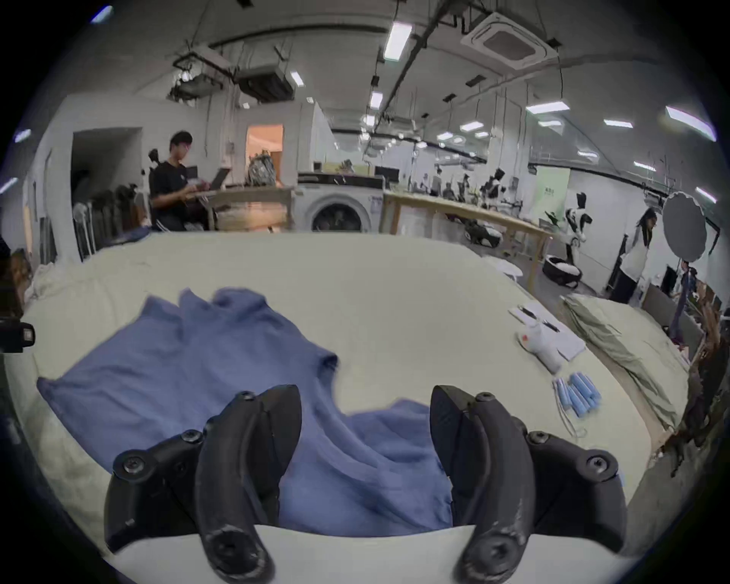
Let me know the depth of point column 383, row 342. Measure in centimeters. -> Looks like 36.5 cm.
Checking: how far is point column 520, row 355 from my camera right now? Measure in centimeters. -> Around 34.8 cm.
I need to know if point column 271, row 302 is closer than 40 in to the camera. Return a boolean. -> True
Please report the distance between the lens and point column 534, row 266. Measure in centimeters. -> Depth: 179.3 cm.
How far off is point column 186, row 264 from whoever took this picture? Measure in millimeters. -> About 531 mm from the camera.
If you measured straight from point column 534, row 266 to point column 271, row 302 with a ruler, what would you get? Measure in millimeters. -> That's roughly 2408 mm.
